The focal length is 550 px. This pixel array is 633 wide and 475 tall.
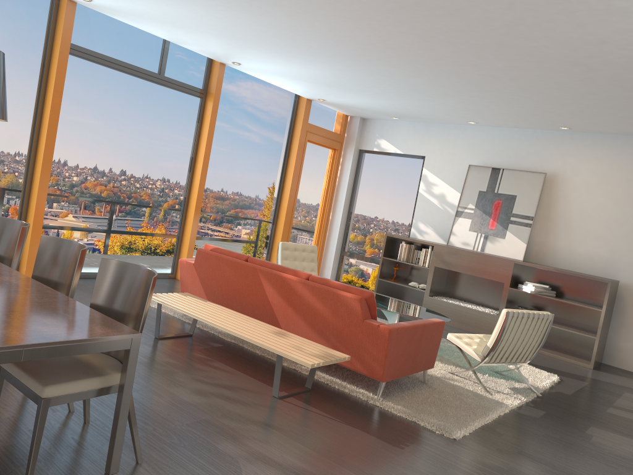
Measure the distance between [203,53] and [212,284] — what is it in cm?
352

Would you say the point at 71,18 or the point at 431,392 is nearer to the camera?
the point at 431,392

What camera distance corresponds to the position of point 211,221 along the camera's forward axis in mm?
8363

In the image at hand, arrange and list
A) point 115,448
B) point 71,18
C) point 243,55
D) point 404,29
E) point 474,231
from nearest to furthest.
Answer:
point 115,448
point 404,29
point 71,18
point 243,55
point 474,231

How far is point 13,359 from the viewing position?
7.10ft

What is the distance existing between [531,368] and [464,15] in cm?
402

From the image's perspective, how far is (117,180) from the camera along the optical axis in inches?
276

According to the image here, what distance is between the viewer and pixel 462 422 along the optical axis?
415 centimetres

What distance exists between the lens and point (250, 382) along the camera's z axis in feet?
14.0

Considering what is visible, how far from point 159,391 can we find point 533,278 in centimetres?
605

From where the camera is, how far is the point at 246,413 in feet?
12.1

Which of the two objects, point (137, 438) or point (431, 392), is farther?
point (431, 392)

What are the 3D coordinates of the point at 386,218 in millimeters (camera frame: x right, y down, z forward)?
(1266, -254, 9893)

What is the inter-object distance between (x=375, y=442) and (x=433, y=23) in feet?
11.1

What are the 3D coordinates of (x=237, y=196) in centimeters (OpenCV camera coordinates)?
(-126, -57, 868)

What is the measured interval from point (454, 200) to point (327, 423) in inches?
237

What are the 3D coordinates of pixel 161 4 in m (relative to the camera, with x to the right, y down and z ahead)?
(-1.57, -2.30, 5.53)

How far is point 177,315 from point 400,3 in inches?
147

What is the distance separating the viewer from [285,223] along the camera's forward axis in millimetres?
9406

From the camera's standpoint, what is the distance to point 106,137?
6.80 meters

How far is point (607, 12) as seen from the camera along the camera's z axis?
12.6ft

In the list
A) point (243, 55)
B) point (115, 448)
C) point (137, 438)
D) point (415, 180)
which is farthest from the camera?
point (415, 180)

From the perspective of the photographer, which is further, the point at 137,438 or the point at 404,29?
the point at 404,29
